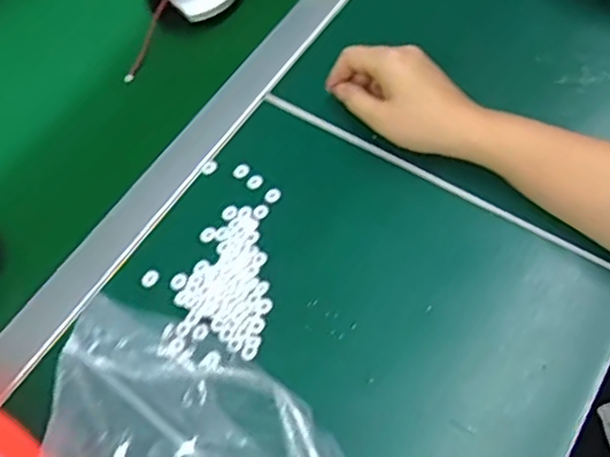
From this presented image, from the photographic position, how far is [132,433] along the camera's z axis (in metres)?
0.36

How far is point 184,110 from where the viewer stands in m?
1.01

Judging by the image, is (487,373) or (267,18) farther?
(267,18)

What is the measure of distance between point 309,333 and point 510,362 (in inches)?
5.59

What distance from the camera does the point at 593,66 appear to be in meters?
0.53

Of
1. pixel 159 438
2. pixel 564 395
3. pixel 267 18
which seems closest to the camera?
pixel 159 438

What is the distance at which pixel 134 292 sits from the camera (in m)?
0.53

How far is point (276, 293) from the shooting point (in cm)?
50.6

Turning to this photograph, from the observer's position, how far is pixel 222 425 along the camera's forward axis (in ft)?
1.18

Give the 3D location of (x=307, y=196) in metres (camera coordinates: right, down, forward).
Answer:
(0.003, -0.026, 0.540)

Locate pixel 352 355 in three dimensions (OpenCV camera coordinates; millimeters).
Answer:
(34, 88, 479)

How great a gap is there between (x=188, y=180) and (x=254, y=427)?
221 mm

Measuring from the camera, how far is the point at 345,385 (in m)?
0.47

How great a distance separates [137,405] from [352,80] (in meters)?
0.30

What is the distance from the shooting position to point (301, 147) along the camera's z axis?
0.56m

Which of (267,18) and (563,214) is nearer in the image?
(563,214)

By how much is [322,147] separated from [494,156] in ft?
0.48

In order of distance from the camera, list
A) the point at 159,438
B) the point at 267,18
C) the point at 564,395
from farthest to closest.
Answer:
the point at 267,18 → the point at 564,395 → the point at 159,438

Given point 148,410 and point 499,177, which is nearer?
point 148,410

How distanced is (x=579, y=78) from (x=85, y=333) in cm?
41.7

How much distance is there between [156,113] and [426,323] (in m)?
0.67

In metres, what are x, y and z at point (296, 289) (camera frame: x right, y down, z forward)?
(-0.004, 0.044, 0.503)

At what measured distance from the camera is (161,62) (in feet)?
3.18
